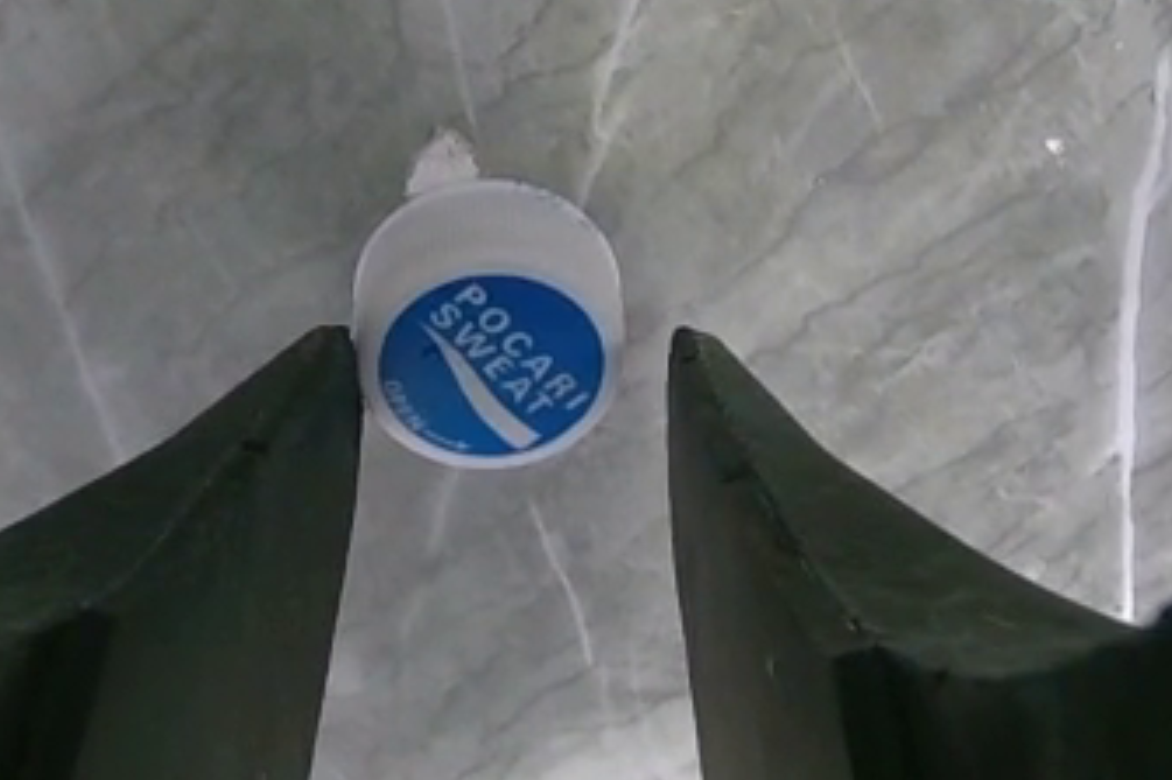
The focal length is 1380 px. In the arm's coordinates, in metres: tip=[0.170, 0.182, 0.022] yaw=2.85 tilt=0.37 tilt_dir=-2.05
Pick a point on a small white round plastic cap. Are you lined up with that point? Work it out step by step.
Small white round plastic cap: pixel (484, 323)
Spot straight below the gripper: (505, 361)
Offset right in the image ≈ -0.003 m
Offset up in the image ≈ 0.009 m
Image right, in the arm's axes = (cos(yaw), sin(yaw)) = (cos(2.85), sin(2.85)) = (-0.958, 0.287)
Image up, in the arm's axes = (-sin(yaw), cos(yaw)) = (-0.287, -0.958)
Move = offset right × image right + offset up × image up = -0.003 × (-0.958, 0.287) + 0.009 × (-0.287, -0.958) = (0.000, -0.009) m
Target = tip + move = (0.170, 0.182) + (0.000, -0.009) = (0.170, 0.173) m
Distance to move = √(0.000² + (-0.009)²) = 0.009 m
Lined up (within 0.02 m)? 0.009 < 0.02, so yes
